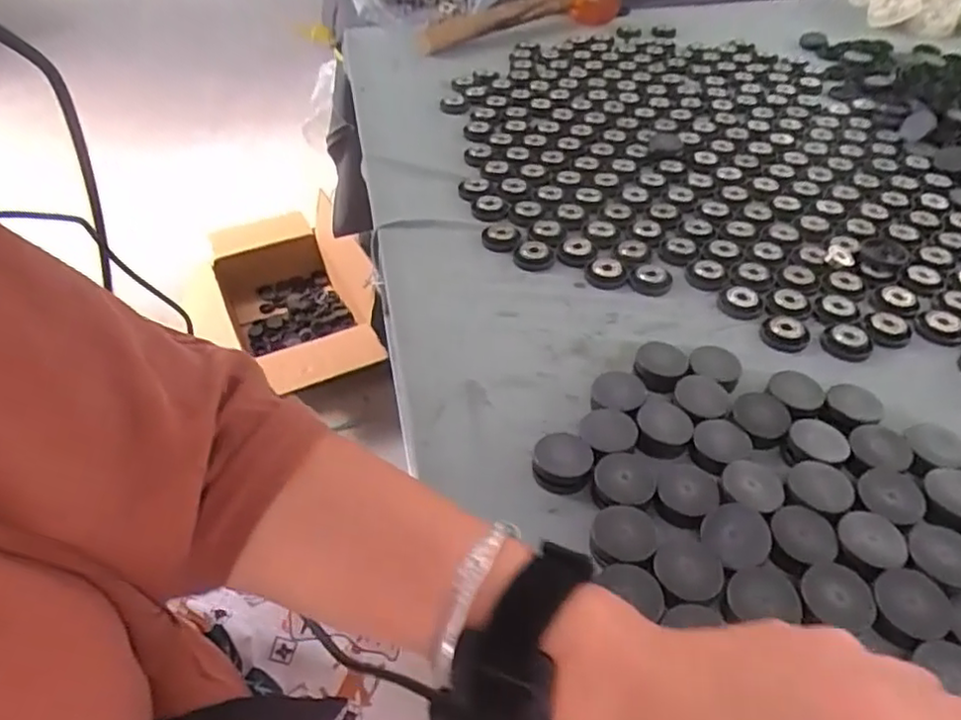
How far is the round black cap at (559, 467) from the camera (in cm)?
38.0
